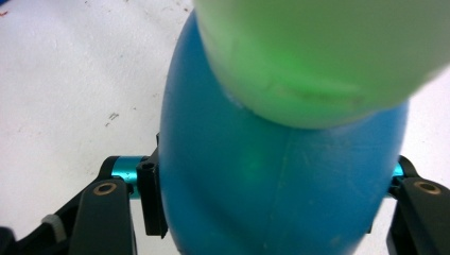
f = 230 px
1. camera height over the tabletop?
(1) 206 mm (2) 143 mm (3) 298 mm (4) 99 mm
(1) 206 mm
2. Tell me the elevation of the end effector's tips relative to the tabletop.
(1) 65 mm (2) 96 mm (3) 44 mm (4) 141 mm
(2) 96 mm
